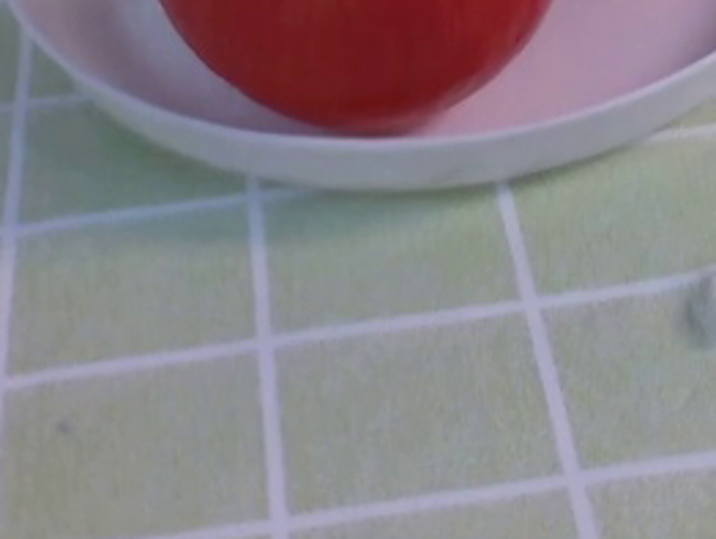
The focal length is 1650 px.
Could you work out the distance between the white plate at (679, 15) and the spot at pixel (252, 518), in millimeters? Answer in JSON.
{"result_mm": 146}
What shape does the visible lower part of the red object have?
The visible lower part of the red object is rounded.
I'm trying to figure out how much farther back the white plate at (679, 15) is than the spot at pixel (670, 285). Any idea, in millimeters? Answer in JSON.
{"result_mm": 49}
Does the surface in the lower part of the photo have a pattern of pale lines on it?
Yes, pale lines cross the surface in a grid pattern.
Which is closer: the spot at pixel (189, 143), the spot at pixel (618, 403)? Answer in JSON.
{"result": "spot at pixel (618, 403)"}
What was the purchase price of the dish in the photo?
The purchase price of the dish cannot be determined from the photo.
